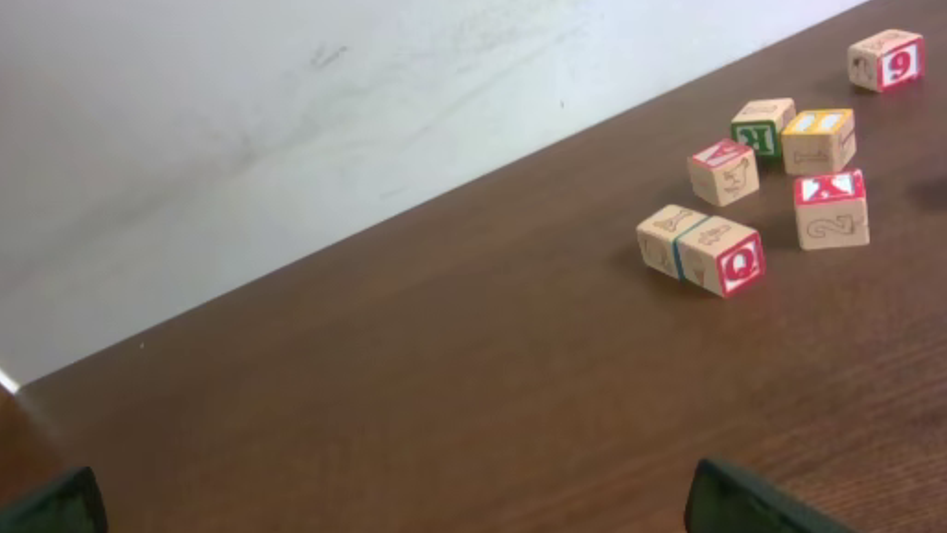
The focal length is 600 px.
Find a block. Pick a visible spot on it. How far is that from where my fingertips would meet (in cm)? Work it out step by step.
Where the fingertips would meet: at (393, 495), depth ≈ 9.5 cm
Block: at (887, 58), depth ≈ 41.1 cm
Forward = object depth − fingertip depth = 41.1 − 9.5 = 31.6 cm
Right of the fingertips ≈ 34.0 cm
Down from the fingertips ≈ -19.0 cm
Distance = √(forward² + right² + down²) = √(31.6² + 34.0² + (-19.0)²) = 50.2 cm
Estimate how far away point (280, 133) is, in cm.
58.4
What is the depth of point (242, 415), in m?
0.452
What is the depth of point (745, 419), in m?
0.268
